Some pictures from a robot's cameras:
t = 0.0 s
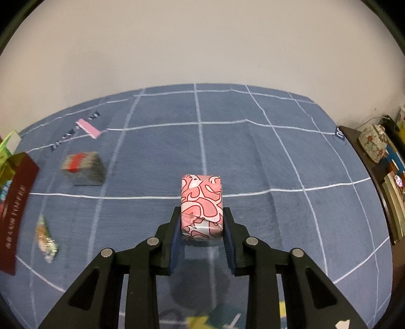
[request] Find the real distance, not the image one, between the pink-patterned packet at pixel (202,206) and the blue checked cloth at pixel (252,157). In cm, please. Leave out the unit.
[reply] 11.7
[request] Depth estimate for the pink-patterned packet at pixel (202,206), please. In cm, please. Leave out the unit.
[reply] 10.8
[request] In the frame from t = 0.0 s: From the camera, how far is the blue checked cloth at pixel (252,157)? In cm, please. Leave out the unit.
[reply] 19.4
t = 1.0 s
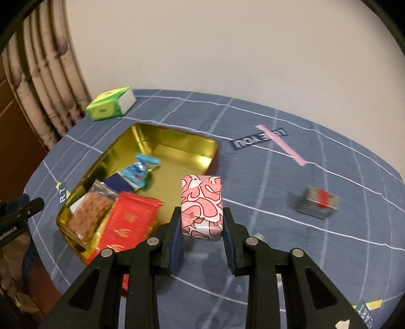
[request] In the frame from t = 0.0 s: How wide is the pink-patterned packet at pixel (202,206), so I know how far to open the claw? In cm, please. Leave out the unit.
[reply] 2.9
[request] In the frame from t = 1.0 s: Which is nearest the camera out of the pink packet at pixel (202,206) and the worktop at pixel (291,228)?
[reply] pink packet
